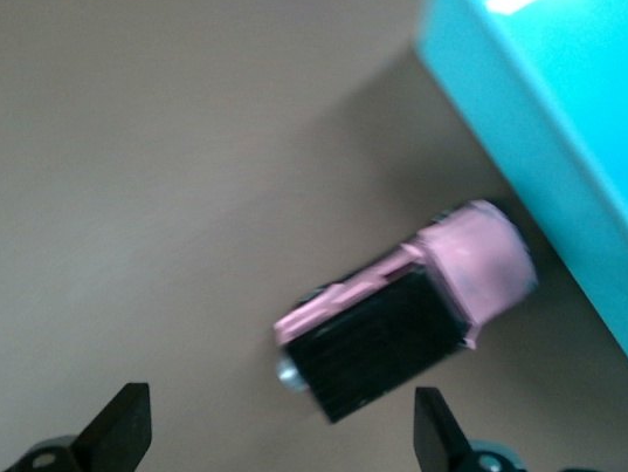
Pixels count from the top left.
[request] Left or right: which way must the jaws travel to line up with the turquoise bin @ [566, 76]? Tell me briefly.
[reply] I'd say right.
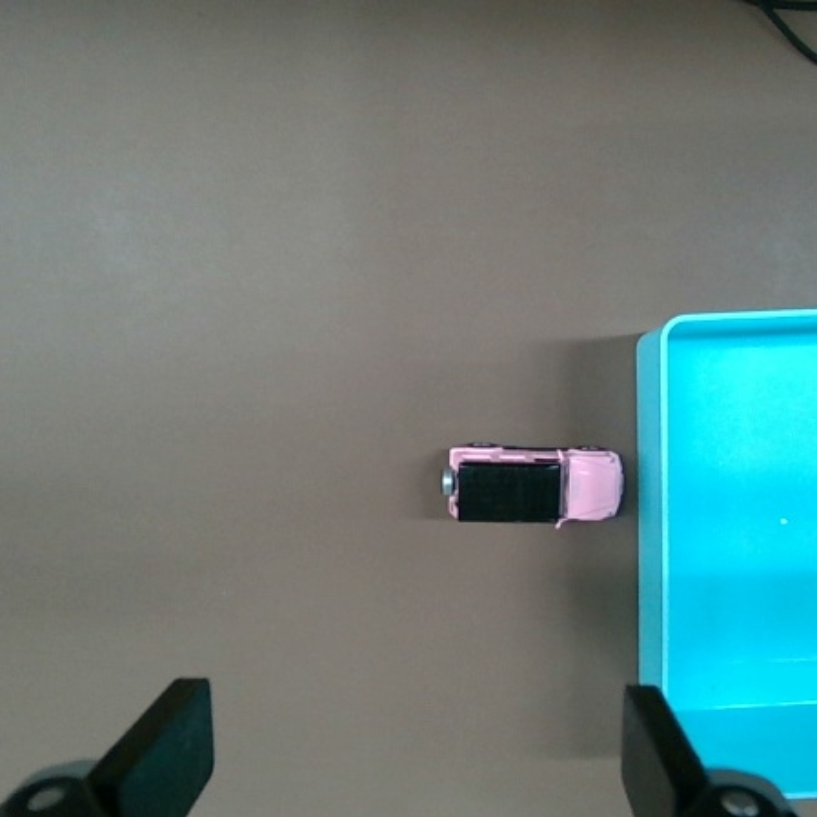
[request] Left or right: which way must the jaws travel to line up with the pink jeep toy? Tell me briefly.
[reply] I'd say right.
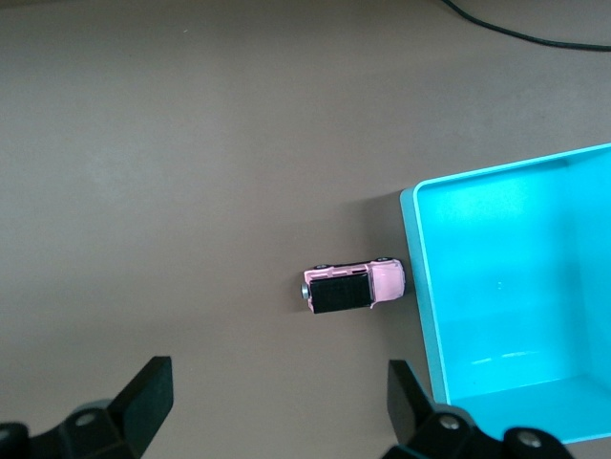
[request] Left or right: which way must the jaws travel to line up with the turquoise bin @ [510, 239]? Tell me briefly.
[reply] I'd say right.
